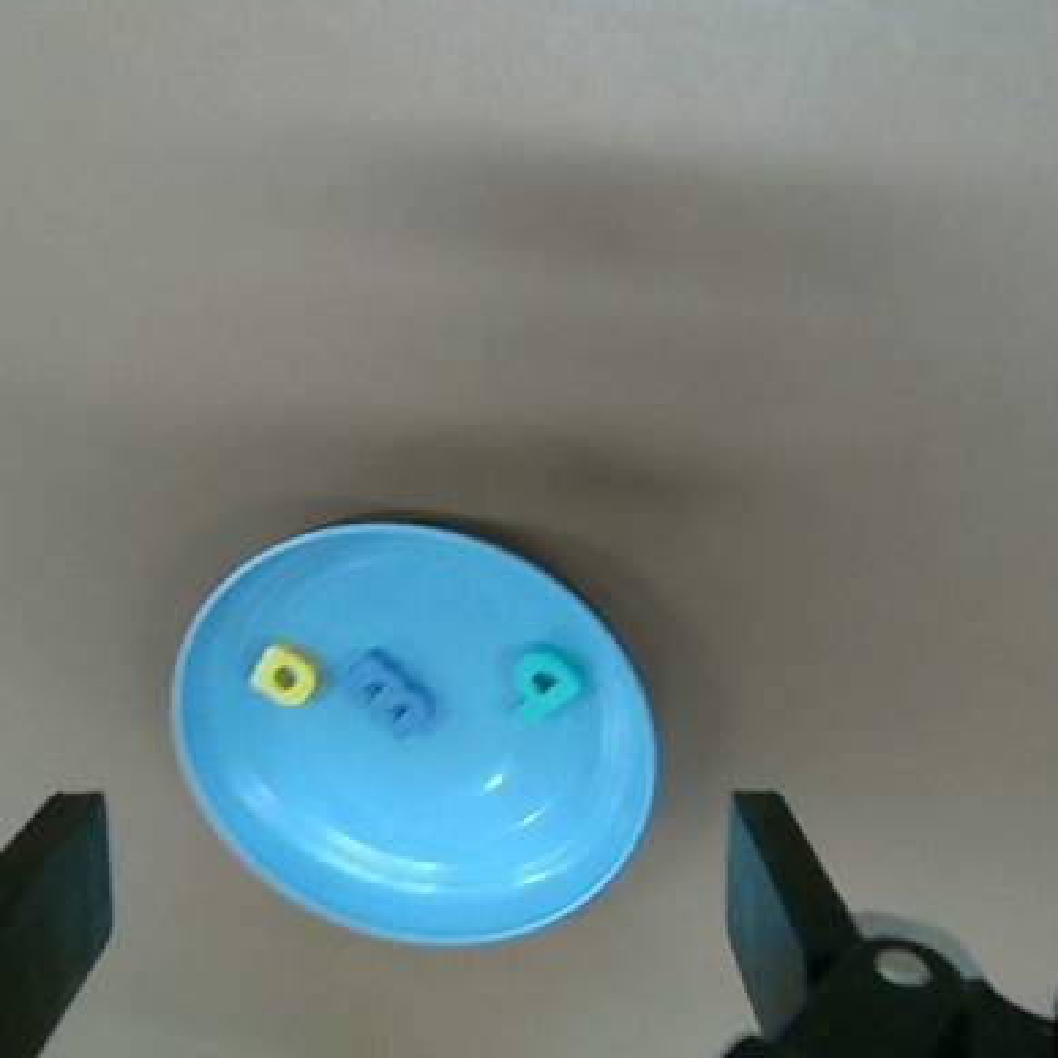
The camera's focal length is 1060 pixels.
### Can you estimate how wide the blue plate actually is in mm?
198 mm

